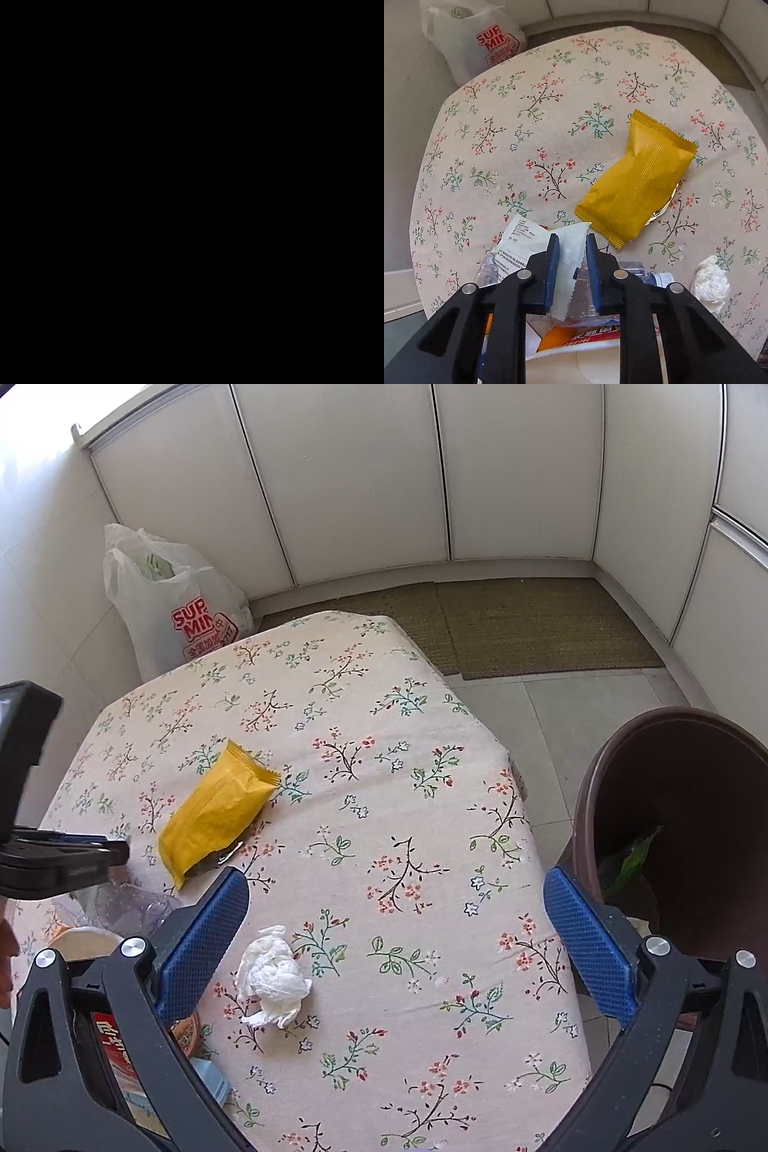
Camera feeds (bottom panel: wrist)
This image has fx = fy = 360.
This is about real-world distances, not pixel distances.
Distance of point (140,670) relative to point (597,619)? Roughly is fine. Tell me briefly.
Best guess: 1128 mm.
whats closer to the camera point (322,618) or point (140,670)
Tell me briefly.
Point (322,618) is in front.
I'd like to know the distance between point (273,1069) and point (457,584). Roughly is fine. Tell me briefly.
roughly 1016 mm
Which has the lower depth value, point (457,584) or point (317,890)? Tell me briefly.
That's point (317,890).
